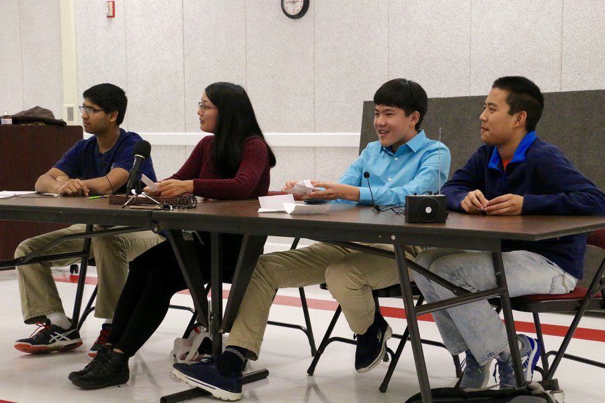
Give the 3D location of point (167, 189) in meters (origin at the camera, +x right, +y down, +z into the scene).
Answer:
(-0.49, -0.05, 5.04)

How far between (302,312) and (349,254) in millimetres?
2715

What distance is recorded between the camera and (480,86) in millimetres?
8907

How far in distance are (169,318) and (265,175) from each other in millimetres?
1896

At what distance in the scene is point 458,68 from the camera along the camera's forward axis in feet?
29.7

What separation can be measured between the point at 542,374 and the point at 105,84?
264cm

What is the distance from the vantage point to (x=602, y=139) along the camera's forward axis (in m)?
7.14

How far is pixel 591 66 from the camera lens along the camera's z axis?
8.17 m

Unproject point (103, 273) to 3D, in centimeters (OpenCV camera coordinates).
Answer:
(-83, 30, 578)

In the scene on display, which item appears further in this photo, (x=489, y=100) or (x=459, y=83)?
(x=459, y=83)

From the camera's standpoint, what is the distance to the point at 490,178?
15.4ft

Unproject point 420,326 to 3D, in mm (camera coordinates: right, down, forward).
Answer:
(577, 610, 6781)

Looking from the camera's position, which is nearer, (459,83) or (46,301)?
(46,301)

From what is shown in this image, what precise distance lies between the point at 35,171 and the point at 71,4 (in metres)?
3.23

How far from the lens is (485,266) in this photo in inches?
156

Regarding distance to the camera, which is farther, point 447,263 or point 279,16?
point 279,16

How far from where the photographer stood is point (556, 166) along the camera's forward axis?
4.29 metres

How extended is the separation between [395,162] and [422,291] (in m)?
1.09

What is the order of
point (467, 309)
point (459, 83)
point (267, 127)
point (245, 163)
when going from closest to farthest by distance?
1. point (467, 309)
2. point (245, 163)
3. point (459, 83)
4. point (267, 127)

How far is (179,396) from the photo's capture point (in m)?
4.72

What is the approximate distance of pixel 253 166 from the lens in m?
5.42

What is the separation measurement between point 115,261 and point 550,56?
3.65m

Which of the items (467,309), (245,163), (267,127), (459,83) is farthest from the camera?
(267,127)
